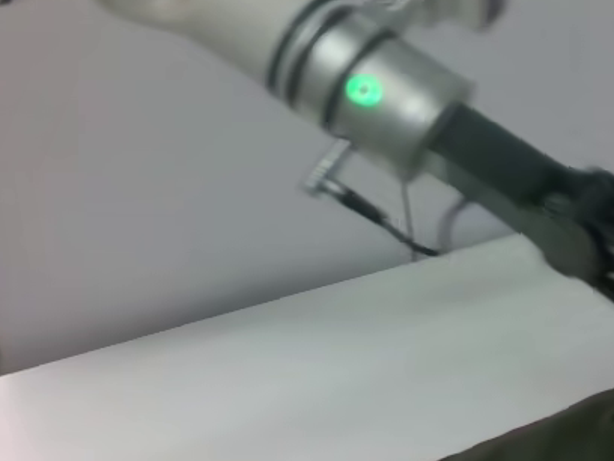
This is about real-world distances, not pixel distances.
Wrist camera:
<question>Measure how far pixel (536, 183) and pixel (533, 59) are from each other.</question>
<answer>0.447 meters</answer>
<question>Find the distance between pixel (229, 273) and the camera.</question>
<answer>The depth is 0.898 meters.</answer>
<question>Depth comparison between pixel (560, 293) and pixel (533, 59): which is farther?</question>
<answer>That's pixel (533, 59).</answer>
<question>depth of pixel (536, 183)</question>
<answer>Approximately 0.497 meters.</answer>
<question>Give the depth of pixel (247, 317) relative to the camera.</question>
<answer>Depth: 0.854 meters.</answer>
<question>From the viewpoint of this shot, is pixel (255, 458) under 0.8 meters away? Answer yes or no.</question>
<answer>Yes</answer>
